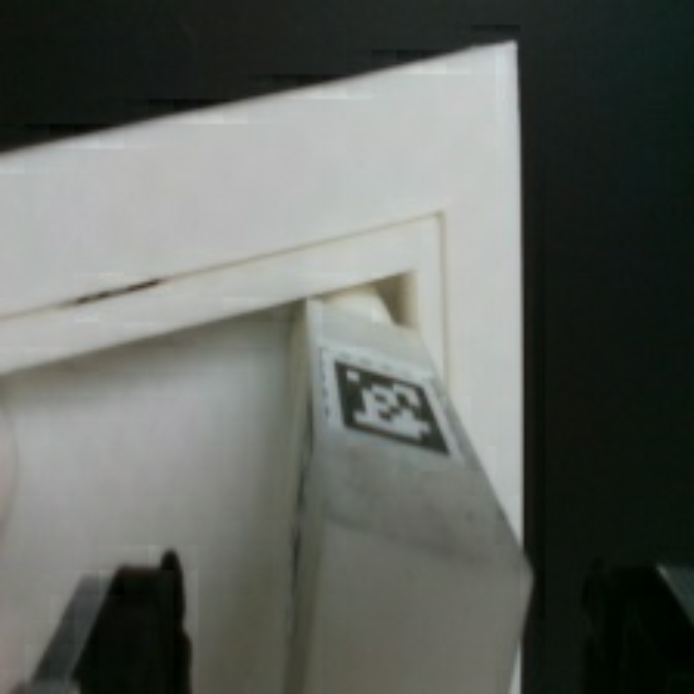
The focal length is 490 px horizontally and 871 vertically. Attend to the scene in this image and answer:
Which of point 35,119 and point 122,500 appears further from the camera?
point 122,500

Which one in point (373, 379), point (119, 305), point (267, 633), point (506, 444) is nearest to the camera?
point (373, 379)

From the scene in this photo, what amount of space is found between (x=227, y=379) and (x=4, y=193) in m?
0.06

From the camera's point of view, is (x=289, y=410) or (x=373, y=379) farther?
(x=289, y=410)

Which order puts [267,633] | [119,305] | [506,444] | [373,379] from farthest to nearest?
[267,633] > [506,444] > [119,305] > [373,379]

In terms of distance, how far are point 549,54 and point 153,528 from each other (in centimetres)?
14.9

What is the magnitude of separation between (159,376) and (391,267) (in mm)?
74

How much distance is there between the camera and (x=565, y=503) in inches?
6.97

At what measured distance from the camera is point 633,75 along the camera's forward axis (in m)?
0.16

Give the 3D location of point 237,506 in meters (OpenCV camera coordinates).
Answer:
(-0.037, 0.030, 0.159)

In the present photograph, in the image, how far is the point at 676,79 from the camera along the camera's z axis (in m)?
0.16

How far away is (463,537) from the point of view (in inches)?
2.81

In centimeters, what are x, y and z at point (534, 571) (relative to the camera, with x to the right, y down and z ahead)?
(6.7, 4.7, 18.0)

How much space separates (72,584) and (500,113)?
150 mm

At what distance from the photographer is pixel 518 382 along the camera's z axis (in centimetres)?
13.5

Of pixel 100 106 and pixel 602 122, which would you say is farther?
pixel 602 122

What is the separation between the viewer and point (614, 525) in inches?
7.16

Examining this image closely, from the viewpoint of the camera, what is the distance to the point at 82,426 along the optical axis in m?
0.15

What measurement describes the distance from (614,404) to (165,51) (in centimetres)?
16.0

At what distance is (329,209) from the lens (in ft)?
0.40

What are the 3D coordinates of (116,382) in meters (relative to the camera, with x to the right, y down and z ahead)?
(-0.071, 0.007, 0.147)

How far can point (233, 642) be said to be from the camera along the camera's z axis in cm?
16.7

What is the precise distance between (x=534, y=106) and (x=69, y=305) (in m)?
0.13
